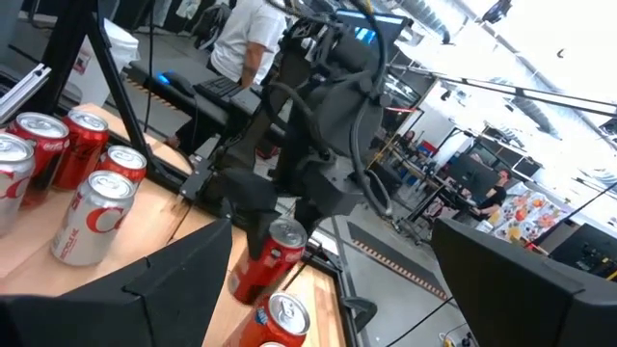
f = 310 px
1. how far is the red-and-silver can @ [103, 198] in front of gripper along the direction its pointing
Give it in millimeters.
248
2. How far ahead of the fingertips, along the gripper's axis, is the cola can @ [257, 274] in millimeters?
218
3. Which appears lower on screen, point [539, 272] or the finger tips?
point [539, 272]
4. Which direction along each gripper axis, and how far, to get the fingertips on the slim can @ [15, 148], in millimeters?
left 341, down 39 and forward 242
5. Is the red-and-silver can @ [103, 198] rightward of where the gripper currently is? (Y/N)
N
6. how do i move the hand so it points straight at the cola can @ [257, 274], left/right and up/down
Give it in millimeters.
left 70 and down 191
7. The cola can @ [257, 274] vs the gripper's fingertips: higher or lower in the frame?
lower
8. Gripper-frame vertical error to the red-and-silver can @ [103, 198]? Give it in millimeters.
down 103
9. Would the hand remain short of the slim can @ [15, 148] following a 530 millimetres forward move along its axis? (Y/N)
N
